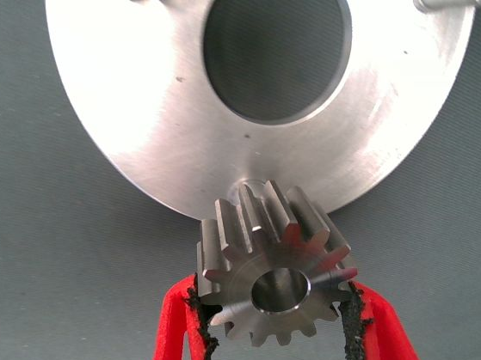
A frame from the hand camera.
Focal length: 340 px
In terms of the image's left and right, which way does the disc go to reach the gear?
Options: left | right
right
Given a 0.8 in finger opening, is the gear narrow enough?
Options: Yes | No
No
On screen, must the gear move down or up to reach the disc?
Options: down | up
up
